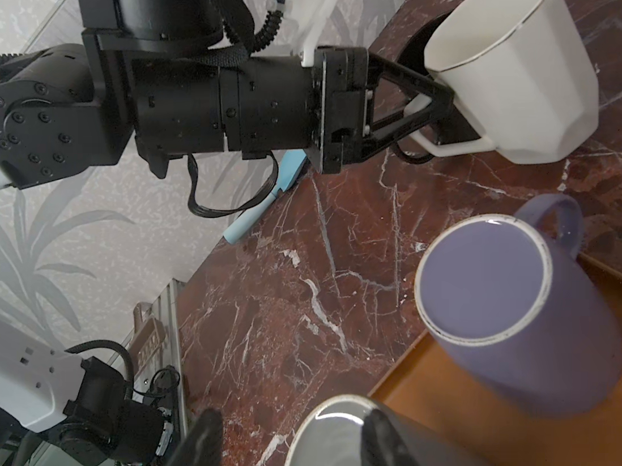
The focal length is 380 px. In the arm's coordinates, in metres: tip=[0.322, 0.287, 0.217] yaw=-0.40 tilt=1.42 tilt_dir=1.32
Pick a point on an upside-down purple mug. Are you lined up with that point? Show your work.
Upside-down purple mug: at (516, 311)
Where the gripper would land if lowered vertically: below the picture
Offset right in the picture ≈ 0.044 m
Offset up in the picture ≈ 0.070 m
Picture right, in the arm's axes = (cos(yaw), sin(yaw)) = (cos(-0.40), sin(-0.40)) = (0.921, -0.389)
Picture up, in the arm's axes = (-sin(yaw), cos(yaw)) = (0.389, 0.921)
Move = offset right × picture right + offset up × picture up = 0.044 × (0.921, -0.389) + 0.070 × (0.389, 0.921) = (0.068, 0.047) m
New position = tip + move = (0.322, 0.287) + (0.068, 0.047) = (0.390, 0.334) m
Distance to move = √(0.068² + 0.047²) = 0.083 m
Lined up (within 0.02 m)? 0.083 ≥ 0.02, so no
